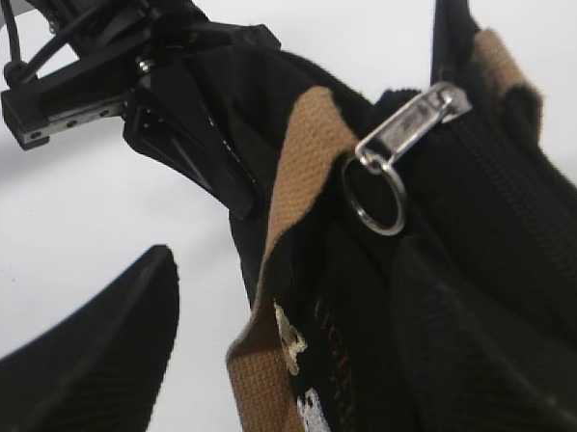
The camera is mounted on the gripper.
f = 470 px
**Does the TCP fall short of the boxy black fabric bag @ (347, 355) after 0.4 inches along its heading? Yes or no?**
yes

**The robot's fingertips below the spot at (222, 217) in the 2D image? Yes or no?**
yes

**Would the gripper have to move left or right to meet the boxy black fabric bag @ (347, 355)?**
right

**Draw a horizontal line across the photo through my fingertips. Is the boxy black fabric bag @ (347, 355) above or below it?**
below

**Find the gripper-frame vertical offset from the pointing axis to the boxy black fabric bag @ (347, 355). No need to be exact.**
down by 2 inches

